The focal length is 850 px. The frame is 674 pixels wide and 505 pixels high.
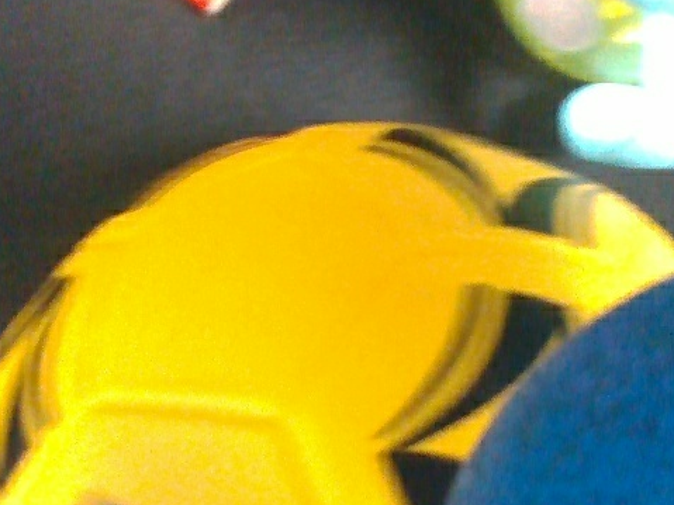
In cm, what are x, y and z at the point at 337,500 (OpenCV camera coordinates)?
(0.0, 3.5, 12.0)

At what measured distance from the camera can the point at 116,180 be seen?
25.7 cm

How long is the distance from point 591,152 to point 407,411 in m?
0.123

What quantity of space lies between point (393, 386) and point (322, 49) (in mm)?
156

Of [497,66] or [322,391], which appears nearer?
[322,391]

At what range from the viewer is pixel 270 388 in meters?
0.127

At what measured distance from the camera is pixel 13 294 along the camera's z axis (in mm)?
258

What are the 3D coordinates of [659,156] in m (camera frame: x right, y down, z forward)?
(0.083, -0.024, 0.223)

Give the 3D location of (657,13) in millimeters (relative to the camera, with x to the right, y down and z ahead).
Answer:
(67, -50, 182)

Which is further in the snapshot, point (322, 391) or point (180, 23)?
point (180, 23)

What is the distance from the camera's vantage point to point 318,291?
13.5 centimetres

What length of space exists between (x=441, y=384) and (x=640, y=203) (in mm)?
158

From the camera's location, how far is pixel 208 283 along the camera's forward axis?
0.142 metres

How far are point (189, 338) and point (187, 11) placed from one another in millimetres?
149

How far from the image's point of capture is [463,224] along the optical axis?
140mm

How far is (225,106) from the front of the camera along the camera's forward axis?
257 mm

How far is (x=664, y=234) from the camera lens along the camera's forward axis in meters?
0.257

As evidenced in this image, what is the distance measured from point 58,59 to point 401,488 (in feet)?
0.621

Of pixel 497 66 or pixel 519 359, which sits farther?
pixel 497 66

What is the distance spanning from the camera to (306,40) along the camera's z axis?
0.257m
